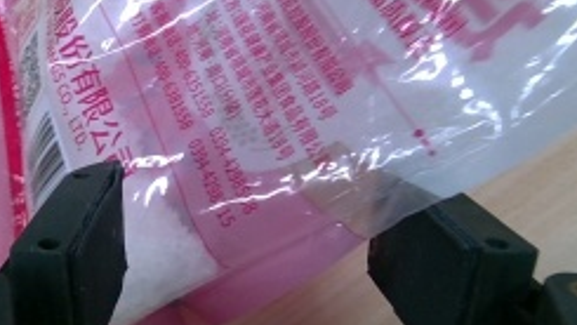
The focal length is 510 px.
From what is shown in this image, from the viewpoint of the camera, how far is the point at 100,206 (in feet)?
0.26

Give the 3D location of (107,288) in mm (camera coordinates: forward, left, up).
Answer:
(83, 31, -21)

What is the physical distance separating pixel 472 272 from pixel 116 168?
0.208ft

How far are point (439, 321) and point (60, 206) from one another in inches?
2.38

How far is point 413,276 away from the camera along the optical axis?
0.08 meters

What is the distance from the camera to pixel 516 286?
0.231 feet

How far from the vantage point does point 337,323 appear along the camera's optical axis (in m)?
0.13

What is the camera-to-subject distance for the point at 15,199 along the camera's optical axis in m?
0.14

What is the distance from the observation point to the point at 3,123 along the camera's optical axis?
15.1cm

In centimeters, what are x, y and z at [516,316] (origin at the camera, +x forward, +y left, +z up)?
(6.9, -2.9, -2.0)

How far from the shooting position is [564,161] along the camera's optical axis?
0.477 ft

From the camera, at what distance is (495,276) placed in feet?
0.23

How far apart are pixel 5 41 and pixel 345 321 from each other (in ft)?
0.47

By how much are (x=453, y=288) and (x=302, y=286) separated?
0.220ft

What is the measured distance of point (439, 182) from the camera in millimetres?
81

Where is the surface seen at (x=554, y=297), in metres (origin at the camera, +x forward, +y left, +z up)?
(0.065, -0.032, -0.016)
